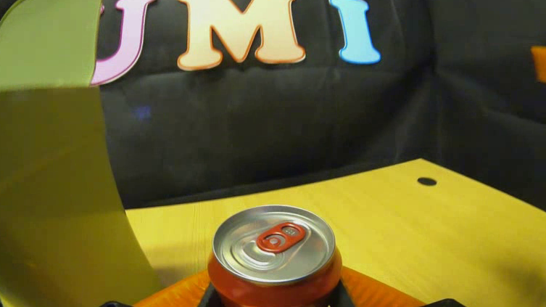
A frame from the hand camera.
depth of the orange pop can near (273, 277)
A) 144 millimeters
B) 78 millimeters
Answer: B) 78 millimeters
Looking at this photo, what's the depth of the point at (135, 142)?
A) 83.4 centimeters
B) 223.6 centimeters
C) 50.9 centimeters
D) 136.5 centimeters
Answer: C) 50.9 centimeters
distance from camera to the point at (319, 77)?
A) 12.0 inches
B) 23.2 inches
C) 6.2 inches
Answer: B) 23.2 inches
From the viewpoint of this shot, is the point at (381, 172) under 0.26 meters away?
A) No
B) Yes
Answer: A) No
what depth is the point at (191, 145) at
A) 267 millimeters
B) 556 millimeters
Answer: B) 556 millimeters
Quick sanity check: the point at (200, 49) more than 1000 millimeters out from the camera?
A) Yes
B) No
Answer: B) No
